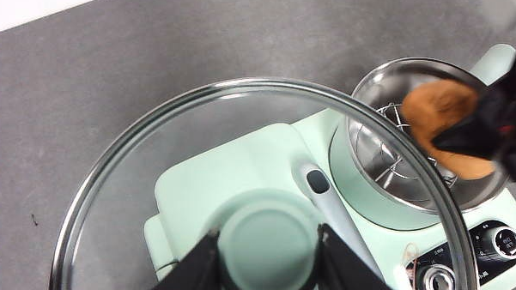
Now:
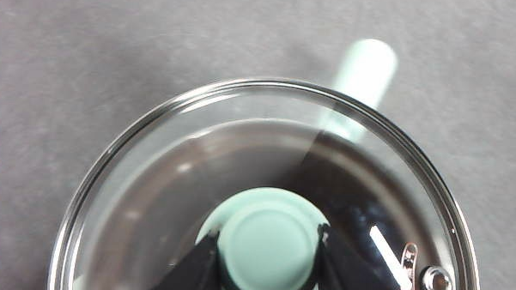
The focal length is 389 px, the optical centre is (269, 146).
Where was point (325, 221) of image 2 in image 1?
moved
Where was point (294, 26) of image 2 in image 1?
[442, 28]
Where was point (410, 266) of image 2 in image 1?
moved
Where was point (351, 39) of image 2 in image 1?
[478, 49]
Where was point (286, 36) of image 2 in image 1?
[434, 33]
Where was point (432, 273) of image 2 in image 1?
moved
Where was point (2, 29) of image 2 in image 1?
out of view
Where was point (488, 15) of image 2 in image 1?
out of view
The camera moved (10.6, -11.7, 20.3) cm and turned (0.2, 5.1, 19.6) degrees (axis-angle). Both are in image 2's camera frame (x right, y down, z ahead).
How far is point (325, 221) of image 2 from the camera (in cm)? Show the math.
Match in image 1: it moved, so can't triangulate
Depth: about 12.5 cm
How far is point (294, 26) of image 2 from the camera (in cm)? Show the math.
Match in image 1: (442, 28)
Lens distortion: small
Corrected for the turn = (442, 28) rotated by (-0.2, -5.1, -19.6) degrees = (355, -11)
Parallax in x = 355 - 294 = 61 px
Pixels from centre = 355 - 269 = 86 px
Depth = (focal length * move right - pixels from centre * move ahead) / parallax = (389 * 10.6 - 86 * 20.3) / 61 = (4123.4 - 1745.8) / 61 = 2377.6 / 61 = 39.0 cm
